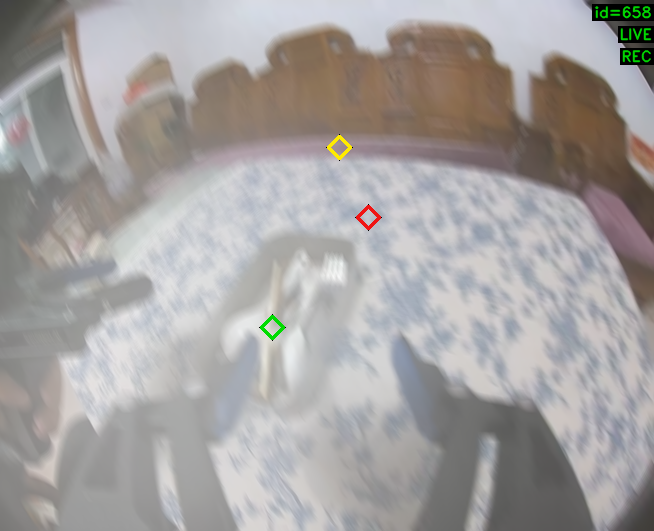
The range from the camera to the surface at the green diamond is 26.9 cm.
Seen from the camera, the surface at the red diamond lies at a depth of 41.9 cm.
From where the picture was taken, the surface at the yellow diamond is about 104.6 cm away.
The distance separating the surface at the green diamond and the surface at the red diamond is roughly 25.2 cm.
